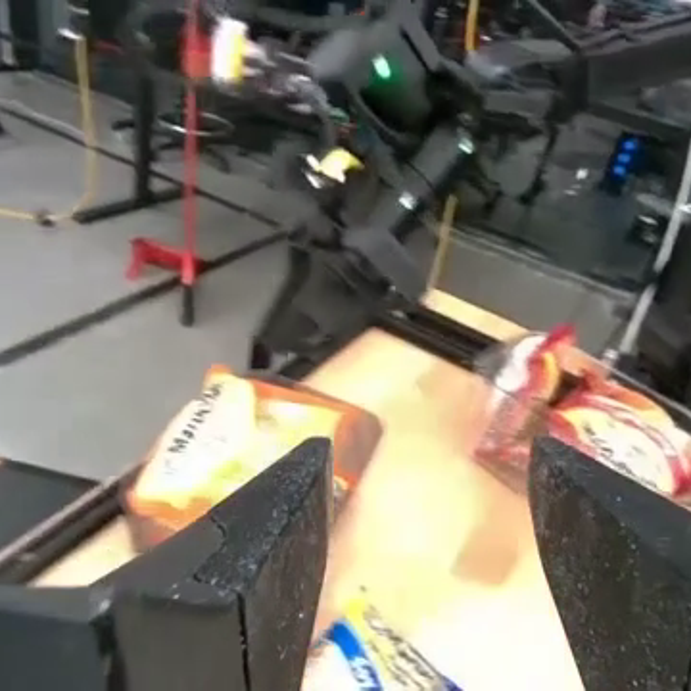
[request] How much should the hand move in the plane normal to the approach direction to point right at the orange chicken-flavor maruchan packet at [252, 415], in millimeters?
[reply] Move 102 mm left and 154 mm down.
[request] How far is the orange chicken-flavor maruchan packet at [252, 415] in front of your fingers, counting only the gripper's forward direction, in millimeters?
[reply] 336 mm from the fingertips.
